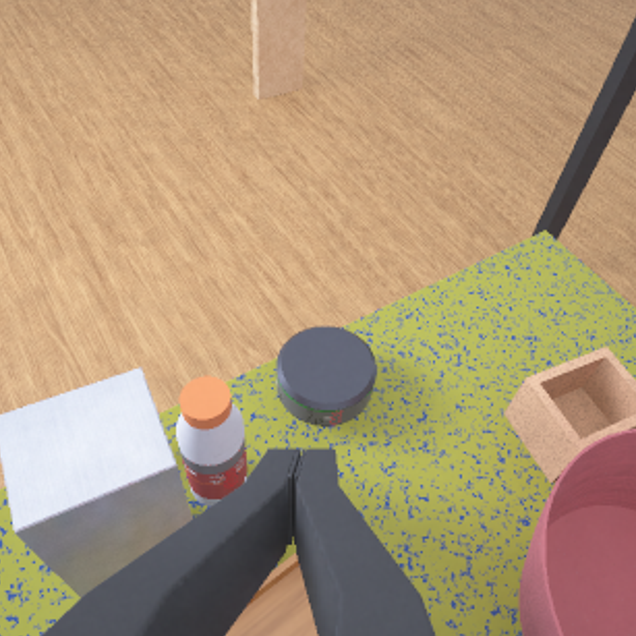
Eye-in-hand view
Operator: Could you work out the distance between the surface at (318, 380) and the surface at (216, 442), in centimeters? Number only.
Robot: 12.5
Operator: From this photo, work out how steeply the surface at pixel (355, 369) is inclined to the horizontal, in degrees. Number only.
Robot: 0
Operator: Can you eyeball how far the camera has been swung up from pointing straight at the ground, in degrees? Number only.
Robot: 38
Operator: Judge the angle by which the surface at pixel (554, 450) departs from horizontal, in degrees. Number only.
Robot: 90
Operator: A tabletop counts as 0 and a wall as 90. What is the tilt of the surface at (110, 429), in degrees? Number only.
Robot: 0
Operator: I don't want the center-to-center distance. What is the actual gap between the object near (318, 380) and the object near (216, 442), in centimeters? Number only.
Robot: 5.5
